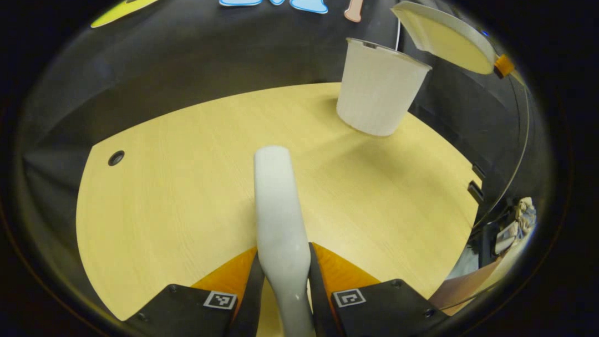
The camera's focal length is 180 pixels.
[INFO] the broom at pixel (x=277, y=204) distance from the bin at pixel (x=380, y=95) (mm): 345
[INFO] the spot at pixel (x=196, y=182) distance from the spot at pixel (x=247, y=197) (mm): 103
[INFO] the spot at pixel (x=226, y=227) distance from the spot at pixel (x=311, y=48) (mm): 632
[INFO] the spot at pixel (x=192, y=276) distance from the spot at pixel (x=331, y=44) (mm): 799
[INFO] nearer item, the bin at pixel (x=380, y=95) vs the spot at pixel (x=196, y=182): spot at pixel (x=196, y=182)
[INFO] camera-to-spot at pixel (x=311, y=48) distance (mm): 468
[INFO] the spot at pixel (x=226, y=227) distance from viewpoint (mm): 229
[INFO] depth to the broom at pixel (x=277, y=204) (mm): 132
